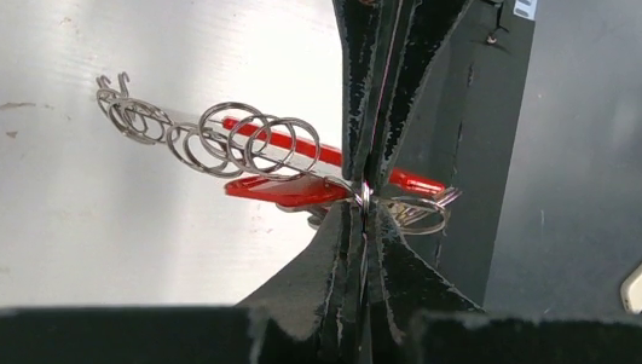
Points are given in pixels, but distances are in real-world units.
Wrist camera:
> Pixel column 593, row 166 from pixel column 601, row 340, distance? Round it.
58cm
> what depth is pixel column 554, row 267 at
Round it.
53cm
> Can you estimate how far pixel column 246, row 29 is from pixel column 212, row 292? Round it.
18cm
> How much distance lies between pixel column 554, row 267 and pixel column 11, row 254, point to point? Round it.
47cm
> Tell me how far into the scene pixel column 17, row 263 sits, measured from the camera. Round it.
33cm
> I'd like to know which is nearer the camera: pixel column 593, row 166 or pixel column 246, row 29.
pixel column 246, row 29
> What's the camera-distance offset of pixel column 11, row 254 beyond pixel column 601, row 340? Round it.
29cm
> Need depth of pixel column 212, row 292 from the camera. Round it.
38cm
